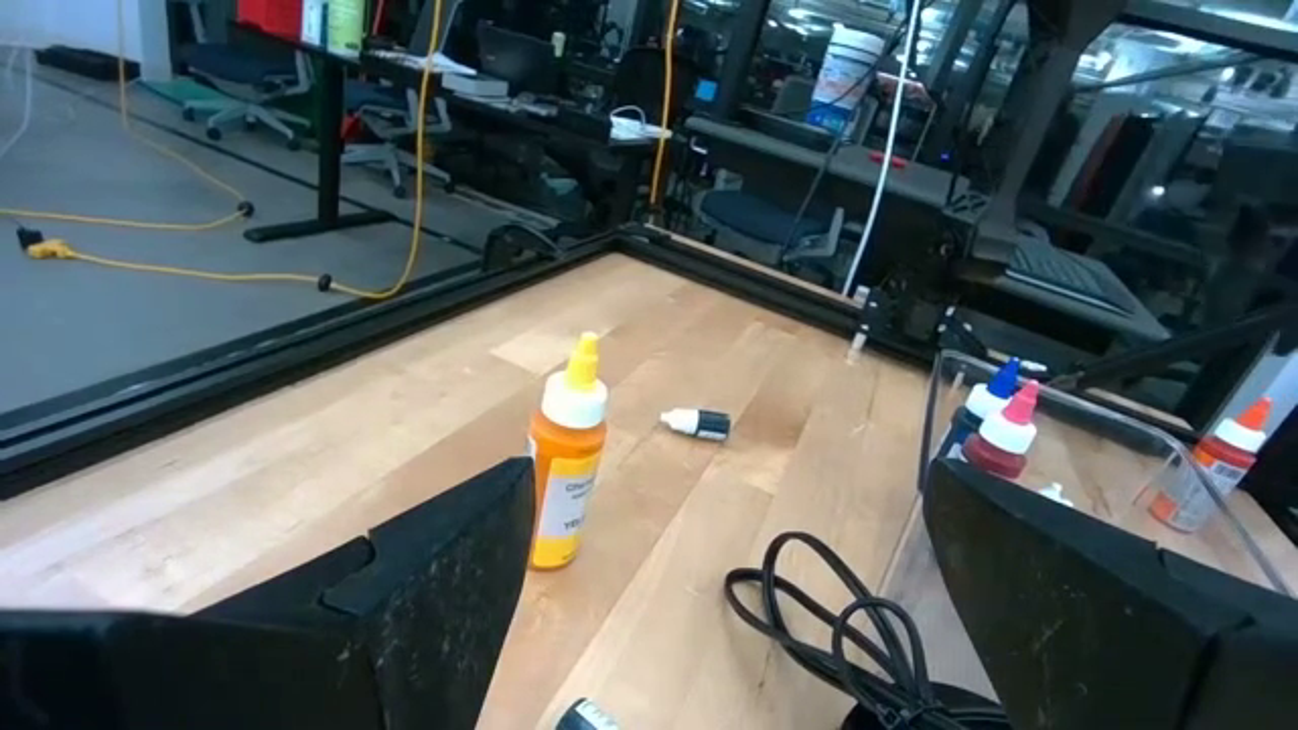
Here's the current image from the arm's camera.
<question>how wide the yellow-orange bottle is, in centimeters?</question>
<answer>approx. 3.0 centimetres</answer>
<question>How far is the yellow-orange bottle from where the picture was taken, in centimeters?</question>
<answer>approx. 29.2 centimetres</answer>
